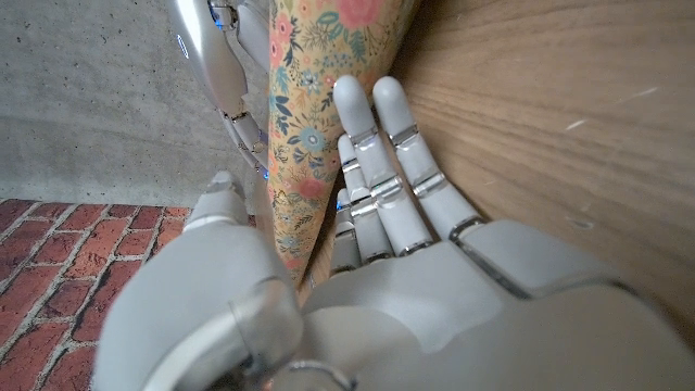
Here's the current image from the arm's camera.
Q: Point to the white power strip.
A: Not visible
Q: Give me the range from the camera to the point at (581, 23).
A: 9.4cm
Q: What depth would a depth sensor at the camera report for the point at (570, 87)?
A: 9.6cm
